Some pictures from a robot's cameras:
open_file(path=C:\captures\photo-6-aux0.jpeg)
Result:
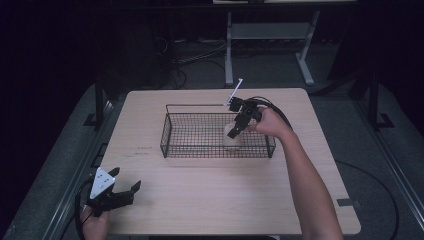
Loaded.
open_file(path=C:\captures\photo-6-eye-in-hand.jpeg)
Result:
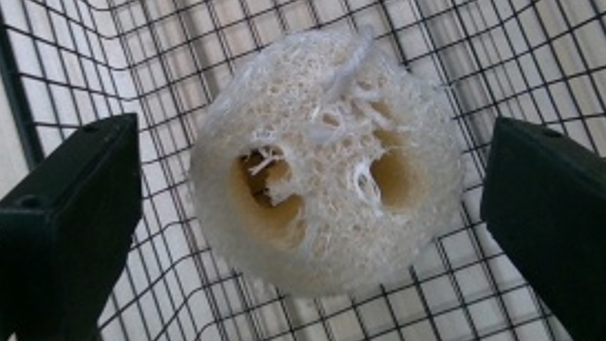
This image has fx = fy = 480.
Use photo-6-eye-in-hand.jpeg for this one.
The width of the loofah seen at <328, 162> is 5.8 cm.
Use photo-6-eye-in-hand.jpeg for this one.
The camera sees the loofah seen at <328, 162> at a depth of 10.6 cm.
